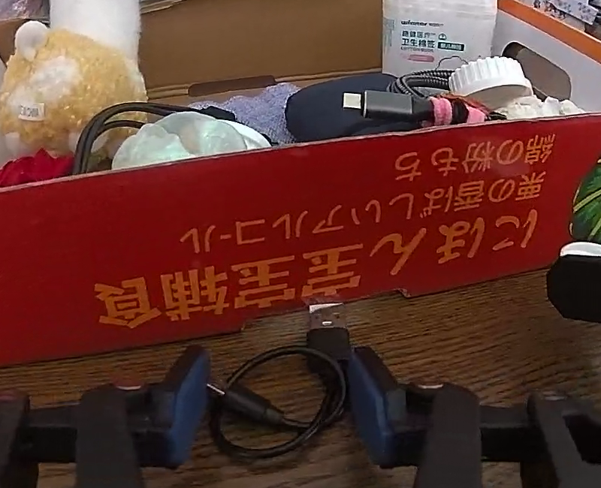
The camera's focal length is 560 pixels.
The spot at <252, 381> lies at roughly 173 mm from the camera.
From the viewpoint of this photo, the spot at <569, 366> is 174 mm away.
The distance between the lens and the spot at <561, 384> is 168 mm.
